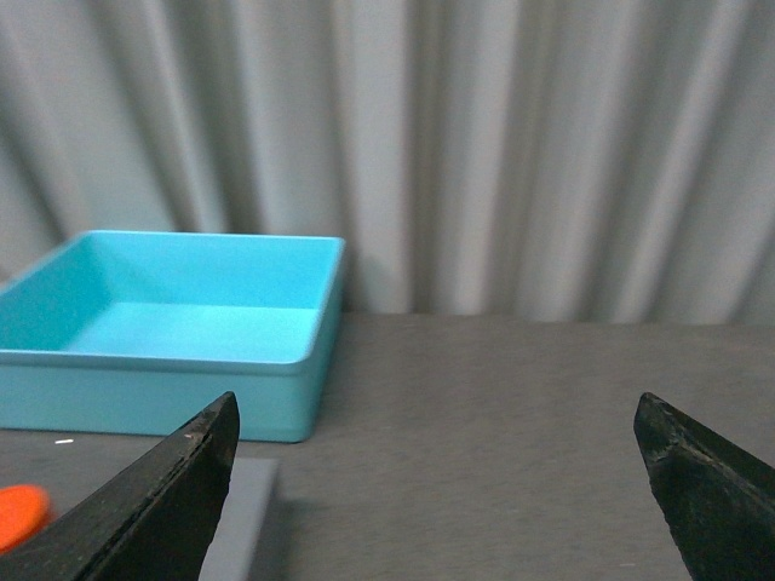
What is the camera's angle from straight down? 60°
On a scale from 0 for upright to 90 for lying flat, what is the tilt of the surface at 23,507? 89°
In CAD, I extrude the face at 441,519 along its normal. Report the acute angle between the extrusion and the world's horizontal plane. 90°
